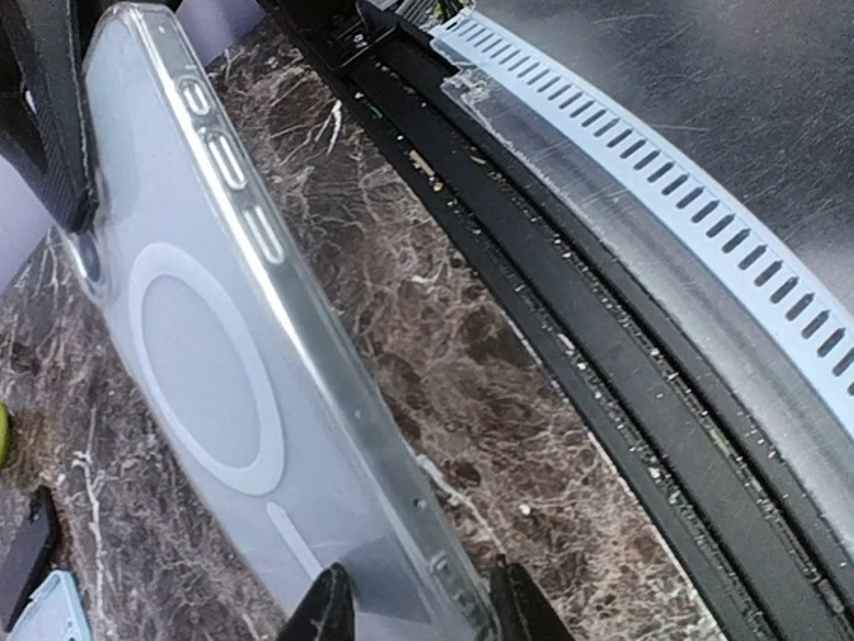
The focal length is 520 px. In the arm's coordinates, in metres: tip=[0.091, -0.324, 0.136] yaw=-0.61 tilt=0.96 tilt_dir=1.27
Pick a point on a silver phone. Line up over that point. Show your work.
Silver phone: at (236, 349)
Going straight down, the gripper lands at: (423, 587)
Gap right in the image ≈ -0.018 m
Gap up in the image ≈ 0.040 m
Image right, in the arm's axes = (cos(yaw), sin(yaw)) = (cos(-0.61), sin(-0.61)) = (0.820, -0.573)
Image up, in the arm's axes = (-sin(yaw), cos(yaw)) = (0.573, 0.820)
Move = gap right * image right + gap up * image up = -0.018 * (0.820, -0.573) + 0.040 * (0.573, 0.820) = (0.008, 0.043) m
Target = tip + move = (0.091, -0.324) + (0.008, 0.043) = (0.099, -0.281) m
Length of the move = sqrt(0.008^2 + 0.043^2) = 0.044 m
Already lined up (within 0.02 m)? 0.044 >= 0.02, so no
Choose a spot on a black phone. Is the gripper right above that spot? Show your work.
Black phone: at (38, 537)
Going straight down, the gripper lands at: (423, 587)
Gap right in the image ≈ -0.397 m
Gap up in the image ≈ -0.009 m, ignoring height (the point only appears above the landing spot because of the viewpoint)
Image right, in the arm's axes = (cos(yaw), sin(yaw)) = (cos(-0.61), sin(-0.61)) = (0.820, -0.573)
Image up, in the arm's axes = (-sin(yaw), cos(yaw)) = (0.573, 0.820)
Move = gap right * image right + gap up * image up = -0.397 * (0.820, -0.573) + (-0.009) * (0.573, 0.820) = (-0.331, 0.220) m
Target = tip + move = (0.091, -0.324) + (-0.331, 0.220) = (-0.240, -0.104) m
Length of the move = sqrt((-0.331)^2 + 0.220^2) = 0.397 m
Lined up (within 0.02 m)? 0.397 >= 0.02, so no
